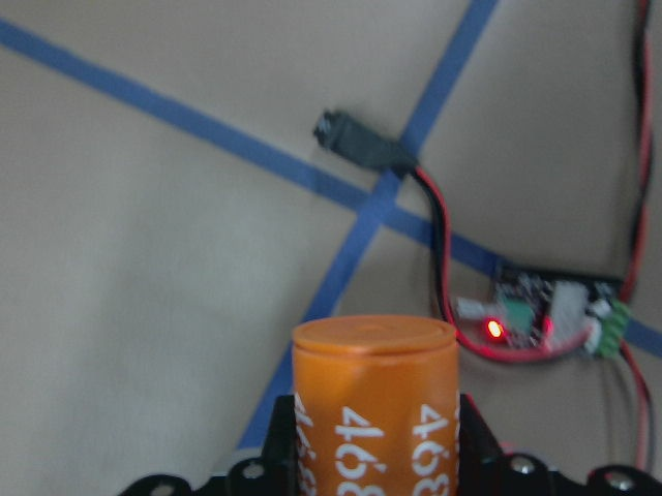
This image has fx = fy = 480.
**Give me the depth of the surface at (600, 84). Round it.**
I'd estimate 20 cm.

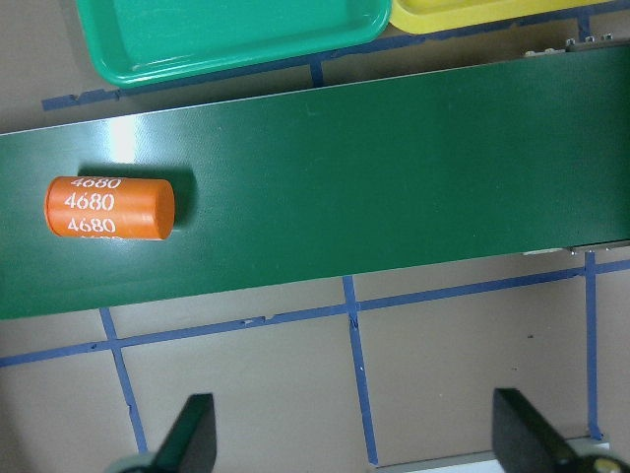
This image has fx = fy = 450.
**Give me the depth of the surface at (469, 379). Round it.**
I'd estimate 48 cm.

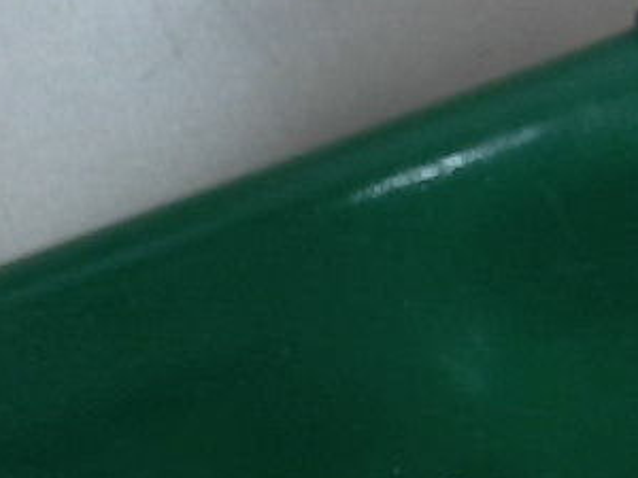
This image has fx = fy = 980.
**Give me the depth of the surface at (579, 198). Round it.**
I'd estimate 15 cm.

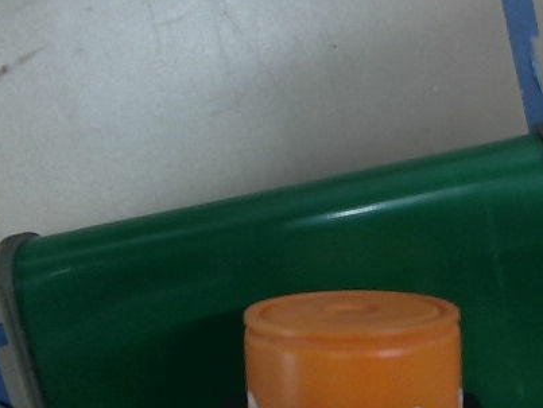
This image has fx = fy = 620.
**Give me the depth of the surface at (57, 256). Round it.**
I'd estimate 18 cm.

